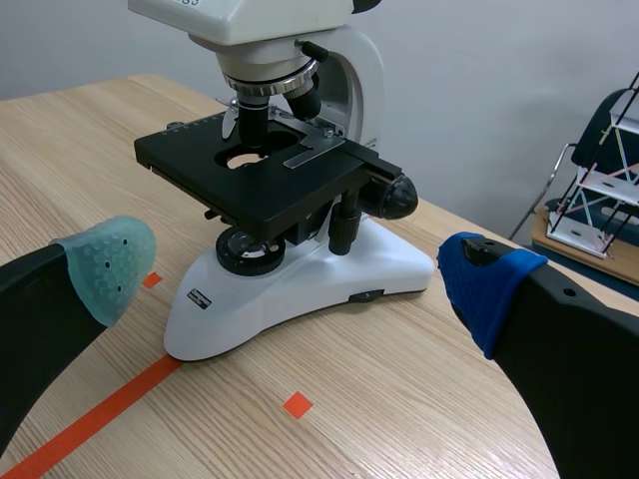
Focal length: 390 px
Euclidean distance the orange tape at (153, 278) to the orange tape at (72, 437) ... 173 mm
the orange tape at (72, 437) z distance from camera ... 302 mm
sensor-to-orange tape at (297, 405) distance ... 347 mm
